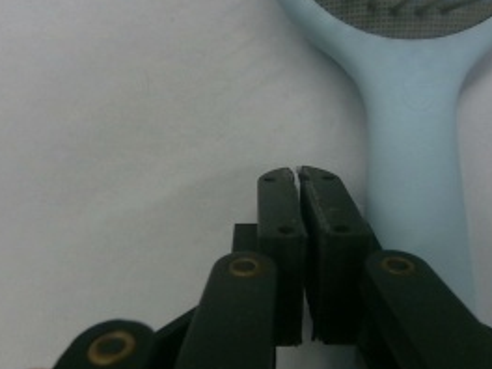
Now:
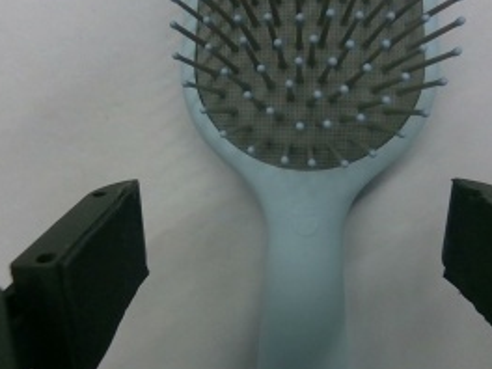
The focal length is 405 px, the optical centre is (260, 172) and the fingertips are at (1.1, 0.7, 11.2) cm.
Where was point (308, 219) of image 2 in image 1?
[422, 93]
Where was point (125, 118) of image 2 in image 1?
[194, 18]
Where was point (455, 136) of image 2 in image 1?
out of view
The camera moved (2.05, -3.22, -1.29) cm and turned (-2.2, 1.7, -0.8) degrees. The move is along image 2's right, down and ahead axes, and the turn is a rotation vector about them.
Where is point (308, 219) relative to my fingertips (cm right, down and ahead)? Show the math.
Match in image 1: (422, 93)
Lens distortion: small
Corrected for the turn = (422, 93) rotated by (2.2, -1.7, 0.8) degrees = (411, 80)
Parallax in y = 80 - 219 = -139 px
Pixels from centre = 80 - 172 = -92 px
Depth = (focal length × move down - pixels from centre × move ahead) / parallax = (405 × (-3.22) - (-92) × (-1.29)) / (-139) = (-1304.1 - 118.68) / (-139) = -1422.78 / (-139) = 10.2 cm
Right of the camera = (x - centre x) × depth / focal length = (308 - 260) × 10.2 / 405 = 1.2 cm
Down from the camera = (y - centre y) × depth / focal length = (219 - 172) × 10.2 / 405 = 1.2 cm
From the fingertips = (right, down, depth) - fingertips = (1.2, 1.2, 10.2) - (1.1, 0.7, 11.2) = (0.1, 0.5, -1.0) cm
Between the fingers? yes
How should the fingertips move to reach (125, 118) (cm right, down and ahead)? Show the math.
Match in image 1: (194, 18)
Lens distortion: small
Corrected for the turn = (194, 18) rotated by (2.2, -1.7, 0.8) degrees = (183, -2)
Parallax in y = -2 - 118 = -120 px
Pixels from centre = -2 - 172 = -174 px
Depth = (focal length × move down - pixels from centre × move ahead) / parallax = (405 × (-3.22) - (-174) × (-1.29)) / (-120) = (-1304.1 - 224.46) / (-120) = -1528.56 / (-120) = 12.7 cm
Right of the camera = (x - centre x) × depth / focal length = (125 - 260) × 12.7 / 405 = -4.2 cm
Down from the camera = (y - centre y) × depth / focal length = (118 - 172) × 12.7 / 405 = -1.7 cm
From the fingertips = (right, down, depth) - fingertips = (-4.2, -1.7, 12.7) - (1.1, 0.7, 11.2) = (-5.3, -2.4, 1.5) cm
Between the fingers? no
